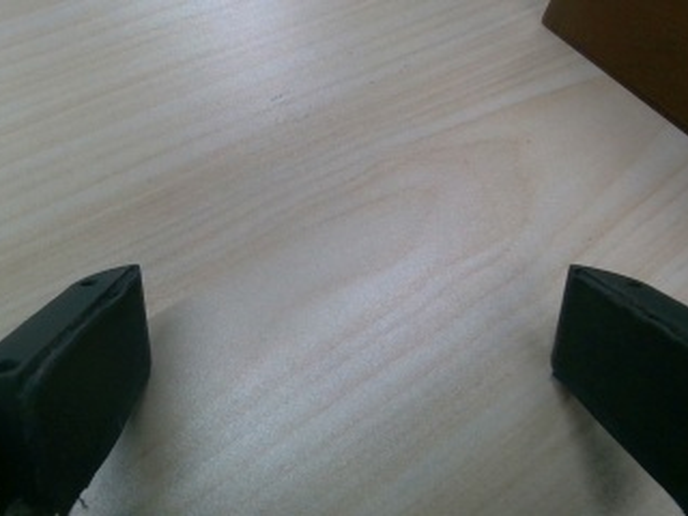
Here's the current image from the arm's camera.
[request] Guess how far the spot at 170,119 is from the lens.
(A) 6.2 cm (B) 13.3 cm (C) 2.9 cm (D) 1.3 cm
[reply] B
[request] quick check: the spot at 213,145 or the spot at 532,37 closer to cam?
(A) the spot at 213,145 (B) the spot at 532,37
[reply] A
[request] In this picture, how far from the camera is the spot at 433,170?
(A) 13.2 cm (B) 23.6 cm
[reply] A
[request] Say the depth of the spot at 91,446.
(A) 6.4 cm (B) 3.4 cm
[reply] A
